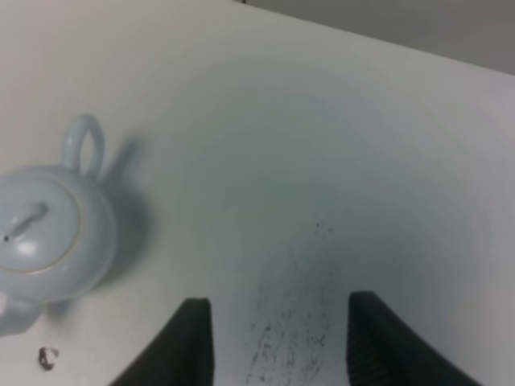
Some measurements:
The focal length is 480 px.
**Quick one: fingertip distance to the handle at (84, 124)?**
~19.8 cm

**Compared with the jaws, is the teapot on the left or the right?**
Left

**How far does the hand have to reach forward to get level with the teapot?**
~10.9 cm

